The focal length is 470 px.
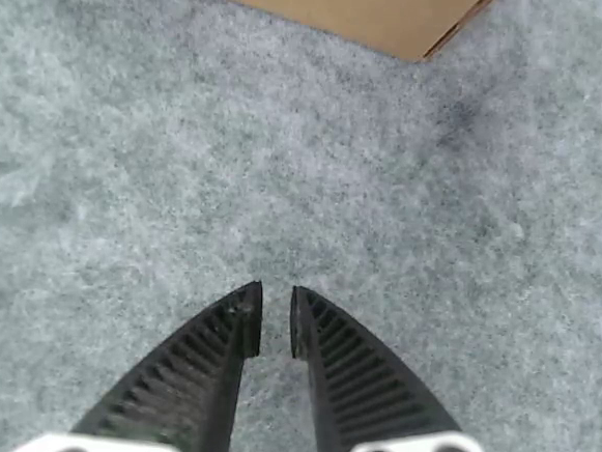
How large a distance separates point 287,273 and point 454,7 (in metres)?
0.121

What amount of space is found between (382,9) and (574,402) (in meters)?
0.200

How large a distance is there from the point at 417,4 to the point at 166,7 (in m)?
0.105

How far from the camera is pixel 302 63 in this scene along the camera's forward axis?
0.210 m

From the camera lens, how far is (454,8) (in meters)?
0.170

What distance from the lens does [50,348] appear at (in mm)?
182

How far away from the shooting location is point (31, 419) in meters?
0.179

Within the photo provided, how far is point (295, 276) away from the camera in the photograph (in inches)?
8.07

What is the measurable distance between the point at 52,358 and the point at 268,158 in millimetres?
117

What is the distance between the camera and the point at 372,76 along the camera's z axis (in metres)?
0.217

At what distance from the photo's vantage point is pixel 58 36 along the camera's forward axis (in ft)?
0.628

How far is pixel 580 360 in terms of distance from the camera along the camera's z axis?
0.753 feet

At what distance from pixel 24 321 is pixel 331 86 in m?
0.159

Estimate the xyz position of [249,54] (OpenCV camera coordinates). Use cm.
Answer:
(-2.3, -7.6, 20.6)

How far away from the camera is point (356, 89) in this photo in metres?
0.215

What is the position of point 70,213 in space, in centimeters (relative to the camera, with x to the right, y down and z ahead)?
(-9.2, -0.5, 18.7)

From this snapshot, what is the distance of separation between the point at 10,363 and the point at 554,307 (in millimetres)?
237

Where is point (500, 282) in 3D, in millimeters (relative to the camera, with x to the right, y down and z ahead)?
(94, 27, 224)
